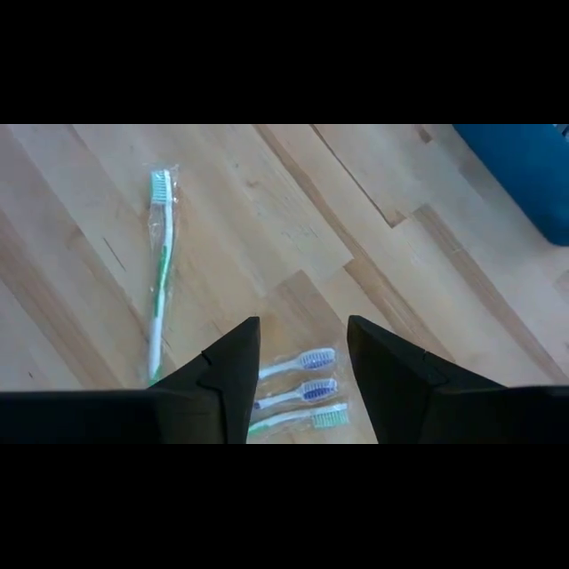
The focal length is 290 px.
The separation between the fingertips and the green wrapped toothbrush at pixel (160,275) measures 18 cm.
